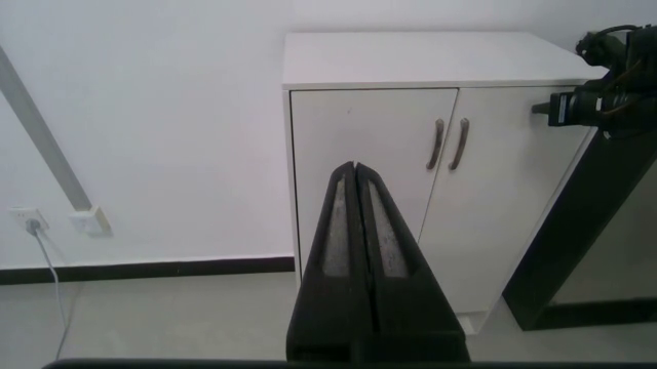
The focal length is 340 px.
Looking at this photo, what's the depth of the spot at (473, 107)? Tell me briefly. Measured from the camera, the spot at (473, 107) is 447 millimetres away.
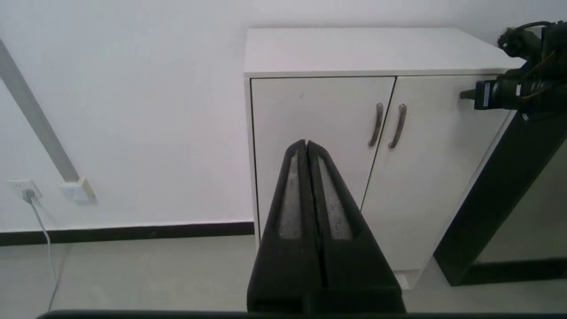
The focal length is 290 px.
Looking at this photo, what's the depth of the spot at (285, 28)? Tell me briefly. Measured from the camera, the spot at (285, 28) is 592 millimetres away.
